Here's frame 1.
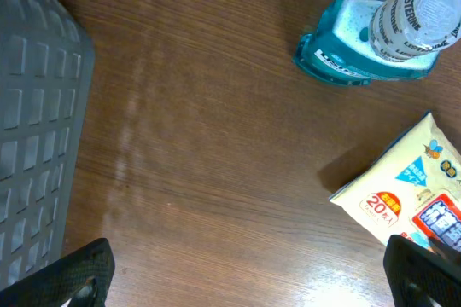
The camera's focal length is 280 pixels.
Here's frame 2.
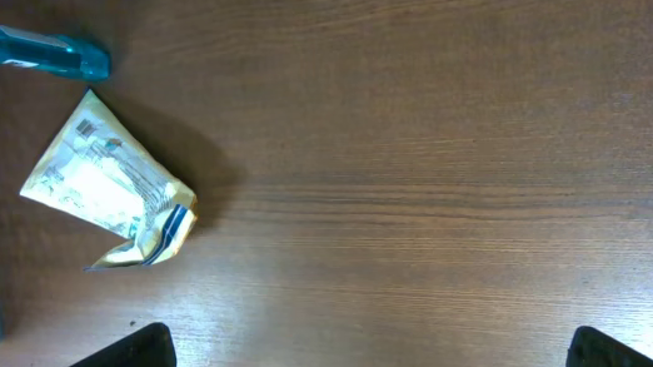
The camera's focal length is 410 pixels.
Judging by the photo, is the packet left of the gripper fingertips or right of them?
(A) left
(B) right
(A) left
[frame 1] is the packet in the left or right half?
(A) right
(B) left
(A) right
